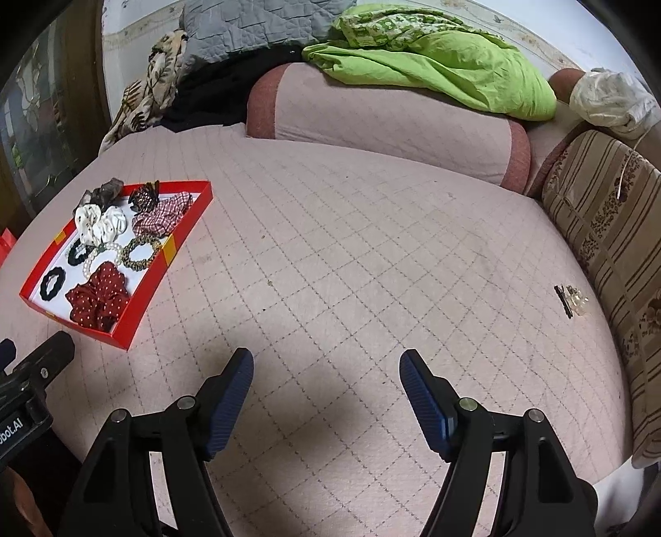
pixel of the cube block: not in the image
pixel of the red tray: [142, 298]
pink bolster pixel: [388, 120]
